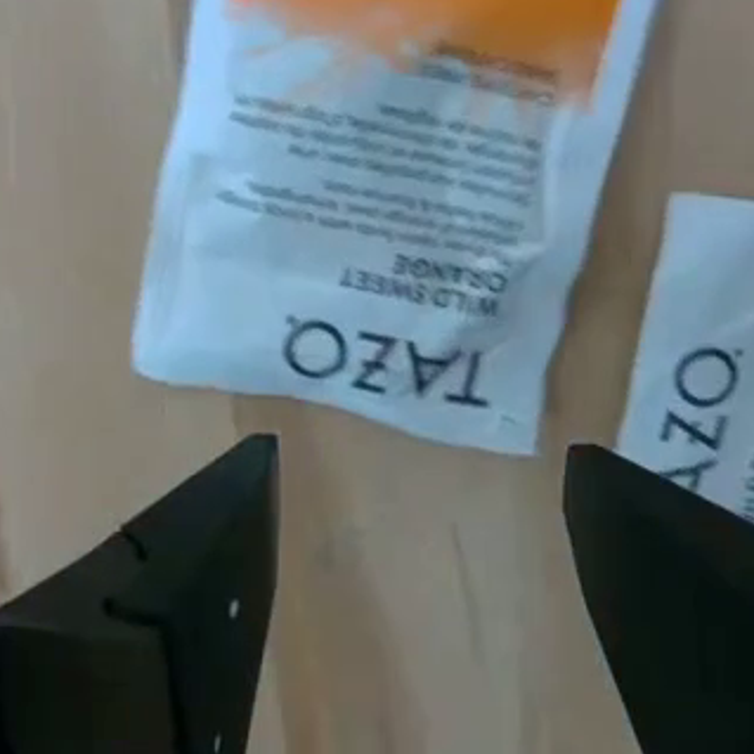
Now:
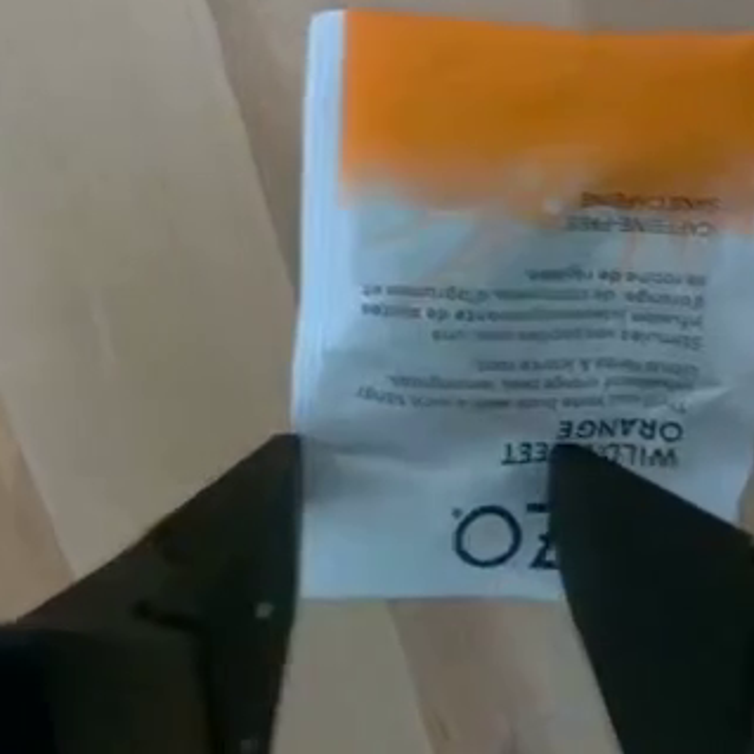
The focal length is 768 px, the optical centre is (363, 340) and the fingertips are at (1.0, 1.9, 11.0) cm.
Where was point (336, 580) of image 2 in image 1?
[174, 366]
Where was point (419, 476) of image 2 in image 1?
[260, 282]
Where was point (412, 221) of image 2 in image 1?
[284, 40]
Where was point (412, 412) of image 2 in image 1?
[263, 220]
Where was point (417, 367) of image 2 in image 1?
[271, 178]
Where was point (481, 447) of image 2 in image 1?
[321, 265]
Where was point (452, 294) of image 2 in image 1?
[311, 114]
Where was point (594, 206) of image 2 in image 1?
[447, 57]
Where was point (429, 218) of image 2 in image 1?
[299, 40]
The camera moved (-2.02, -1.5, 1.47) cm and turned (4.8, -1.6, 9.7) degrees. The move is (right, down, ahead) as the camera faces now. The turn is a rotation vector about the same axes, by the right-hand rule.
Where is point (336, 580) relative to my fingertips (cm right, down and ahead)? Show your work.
In image 1: (174, 366)
Lens distortion: small
Without the rotation = (174, 366) rotated by (-4.8, 1.6, -9.7) degrees = (208, 460)
Shift in x = 208 − 336 = -128 px
Pixels from centre = 208 − 363 = -155 px
Depth = (focal length × move right − pixels from centre × move ahead) ÷ shift = (768 × (-2.02) − (-155) × 1.47) ÷ (-128) = (-1551.36 − (-227.85)) ÷ (-128) = -1323.51 ÷ (-128) = 10.3 cm
Right of the camera = (x − centre x) × depth ÷ focal length = (336 − 363) × 10.3 ÷ 768 = -0.4 cm
Down from the camera = (y − centre y) × depth ÷ focal length = (580 − 340) × 10.3 ÷ 768 = 3.2 cm
Offset = (right, down, depth) − fingertips = (-0.4, 3.2, 10.3) − (1.0, 1.9, 11.0) = (-1.4, 1.3, -0.7) cm
Between the fingers? maybe
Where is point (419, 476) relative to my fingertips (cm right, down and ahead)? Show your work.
In image 1: (260, 282)
Lens distortion: small
Without the rotation = (260, 282) rotated by (-4.8, 1.6, -9.7) degrees = (279, 363)
Shift in x = 279 − 419 = -140 px
Pixels from centre = 279 − 363 = -84 px
Depth = (focal length × move right − pixels from centre × move ahead) ÷ shift = (768 × (-2.02) − (-84) × 1.47) ÷ (-140) = (-1551.36 − (-123.48)) ÷ (-140) = -1427.88 ÷ (-140) = 10.2 cm
Right of the camera = (x − centre x) × depth ÷ focal length = (419 − 363) × 10.2 ÷ 768 = 0.7 cm
Down from the camera = (y − centre y) × depth ÷ focal length = (476 − 340) × 10.2 ÷ 768 = 1.8 cm
Offset = (right, down, depth) − fingertips = (0.7, 1.8, 10.2) − (1.0, 1.9, 11.0) = (-0.3, -0.1, -0.8) cm
Between the fingers? yes
